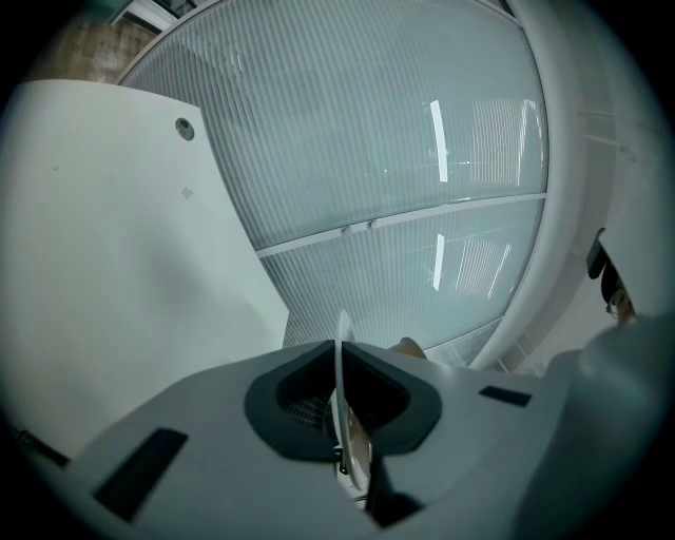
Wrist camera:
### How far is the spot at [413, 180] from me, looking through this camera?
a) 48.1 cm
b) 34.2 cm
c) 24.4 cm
a

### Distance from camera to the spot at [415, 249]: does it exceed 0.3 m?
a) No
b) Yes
b

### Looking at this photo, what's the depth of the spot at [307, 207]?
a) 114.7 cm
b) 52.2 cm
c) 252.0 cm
b

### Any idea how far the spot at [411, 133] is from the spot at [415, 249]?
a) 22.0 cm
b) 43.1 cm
b

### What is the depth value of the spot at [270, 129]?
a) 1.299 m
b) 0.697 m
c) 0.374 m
c

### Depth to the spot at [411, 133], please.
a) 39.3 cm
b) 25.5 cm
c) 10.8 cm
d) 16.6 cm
a

